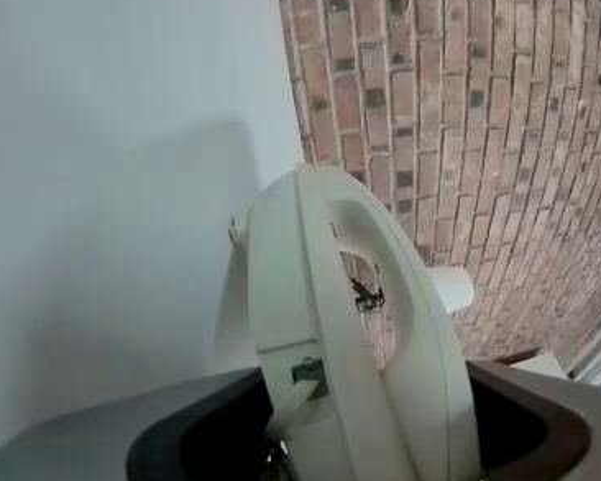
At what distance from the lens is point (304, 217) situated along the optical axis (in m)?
0.11

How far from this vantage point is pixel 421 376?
2.70 inches

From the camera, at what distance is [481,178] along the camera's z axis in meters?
0.50

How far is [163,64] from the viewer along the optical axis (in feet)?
0.38

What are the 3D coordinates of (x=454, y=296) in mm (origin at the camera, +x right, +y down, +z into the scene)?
(371, 140, 520)

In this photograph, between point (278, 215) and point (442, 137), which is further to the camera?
point (442, 137)

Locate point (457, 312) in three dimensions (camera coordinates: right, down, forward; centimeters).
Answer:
(58.3, 28.1, 79.0)

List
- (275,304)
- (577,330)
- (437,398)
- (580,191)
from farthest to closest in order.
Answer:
1. (577,330)
2. (580,191)
3. (275,304)
4. (437,398)

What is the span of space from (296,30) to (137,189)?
0.47 m

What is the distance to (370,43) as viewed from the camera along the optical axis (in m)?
0.39

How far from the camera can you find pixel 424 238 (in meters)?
0.62

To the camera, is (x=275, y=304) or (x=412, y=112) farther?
(x=412, y=112)

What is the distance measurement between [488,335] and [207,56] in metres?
1.30

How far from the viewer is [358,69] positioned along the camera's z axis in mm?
421

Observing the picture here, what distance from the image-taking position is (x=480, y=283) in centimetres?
69.5

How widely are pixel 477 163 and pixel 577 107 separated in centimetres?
34.3

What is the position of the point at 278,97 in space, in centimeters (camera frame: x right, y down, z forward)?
(-4.1, -21.4, 35.3)

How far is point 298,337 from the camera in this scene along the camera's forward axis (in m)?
0.09

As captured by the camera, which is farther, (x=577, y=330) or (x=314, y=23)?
(x=577, y=330)

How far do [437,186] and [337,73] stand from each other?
1.138 ft

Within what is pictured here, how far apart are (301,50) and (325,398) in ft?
1.76

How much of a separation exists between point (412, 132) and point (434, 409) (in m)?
0.54

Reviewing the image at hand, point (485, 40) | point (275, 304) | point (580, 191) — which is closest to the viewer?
point (275, 304)
